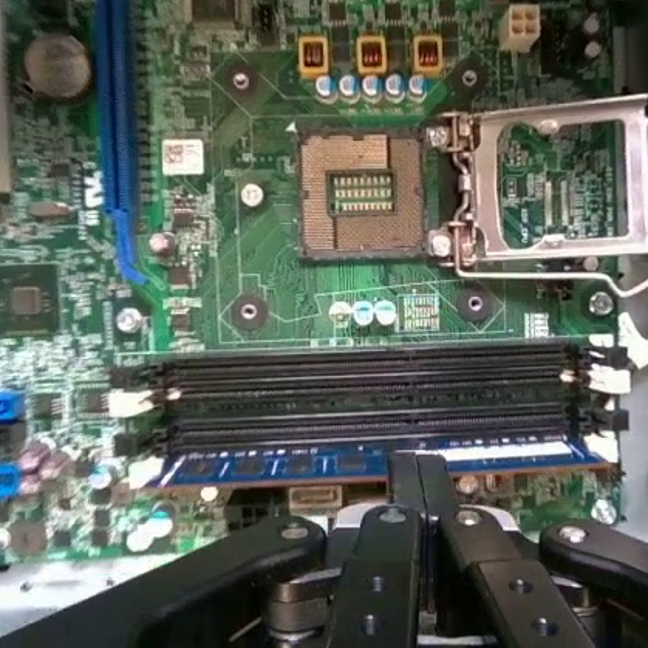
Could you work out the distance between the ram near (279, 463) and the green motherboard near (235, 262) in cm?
Estimated: 6.5 cm.
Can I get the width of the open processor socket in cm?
Just about 3.9 cm.
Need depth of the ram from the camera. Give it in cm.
Close to 18.9 cm.
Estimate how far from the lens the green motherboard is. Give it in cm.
It's roughly 19.9 cm from the lens.
